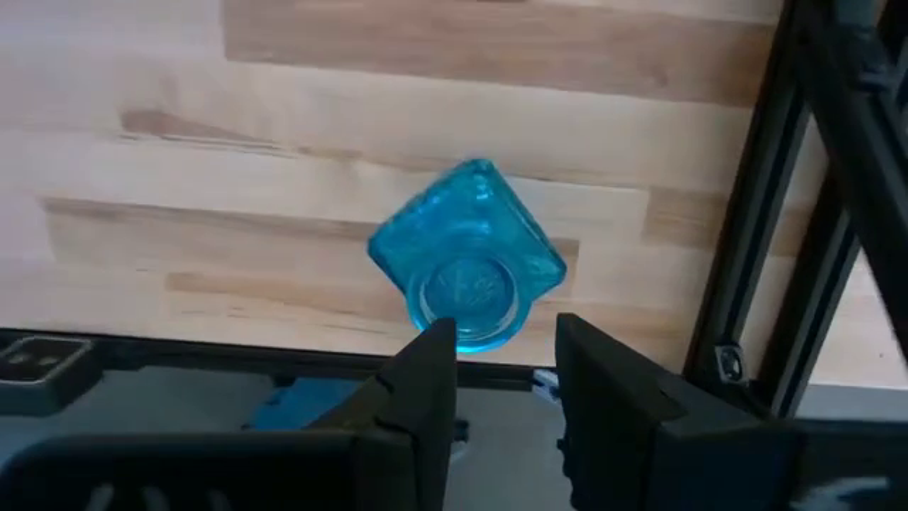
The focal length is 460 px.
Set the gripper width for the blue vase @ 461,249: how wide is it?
6.4 cm
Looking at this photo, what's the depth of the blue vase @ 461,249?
18.1 cm
